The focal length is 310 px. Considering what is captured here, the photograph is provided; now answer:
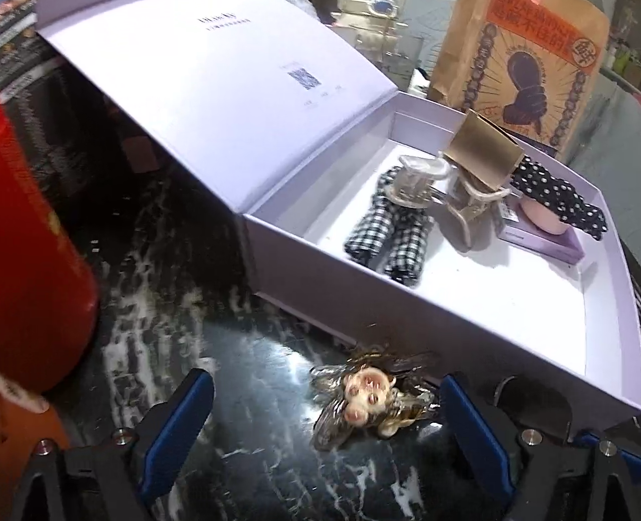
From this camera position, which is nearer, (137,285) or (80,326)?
(80,326)

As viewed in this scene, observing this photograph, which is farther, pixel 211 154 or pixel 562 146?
pixel 562 146

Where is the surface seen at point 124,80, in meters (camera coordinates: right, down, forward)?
(-0.101, -0.096, 0.116)

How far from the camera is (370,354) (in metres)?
0.131

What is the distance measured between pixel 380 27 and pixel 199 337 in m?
0.411

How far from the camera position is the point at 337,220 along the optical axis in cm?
20.9

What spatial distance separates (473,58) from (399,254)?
8.11 inches

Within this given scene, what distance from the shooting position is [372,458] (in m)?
0.118

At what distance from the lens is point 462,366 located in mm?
122

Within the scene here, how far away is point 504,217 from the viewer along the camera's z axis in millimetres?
207

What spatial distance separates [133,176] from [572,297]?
0.391 meters

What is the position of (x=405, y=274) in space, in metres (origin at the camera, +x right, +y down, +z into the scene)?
(0.050, 0.008, 0.177)

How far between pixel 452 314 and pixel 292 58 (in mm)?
195

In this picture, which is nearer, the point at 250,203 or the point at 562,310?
the point at 250,203

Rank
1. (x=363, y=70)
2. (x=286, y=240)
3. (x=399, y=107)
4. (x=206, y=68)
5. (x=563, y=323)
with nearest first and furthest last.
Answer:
(x=286, y=240) → (x=206, y=68) → (x=563, y=323) → (x=363, y=70) → (x=399, y=107)

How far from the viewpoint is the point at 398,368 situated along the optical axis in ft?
0.408

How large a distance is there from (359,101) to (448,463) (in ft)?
0.774

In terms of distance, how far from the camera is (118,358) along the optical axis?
0.139 meters

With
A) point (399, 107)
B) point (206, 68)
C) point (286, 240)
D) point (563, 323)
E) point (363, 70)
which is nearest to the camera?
point (286, 240)

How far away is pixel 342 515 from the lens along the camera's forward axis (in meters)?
0.100

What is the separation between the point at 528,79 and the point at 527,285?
0.202m

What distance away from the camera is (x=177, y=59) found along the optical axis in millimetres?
136

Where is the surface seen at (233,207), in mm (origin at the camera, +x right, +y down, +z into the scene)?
(-37, -23, 126)
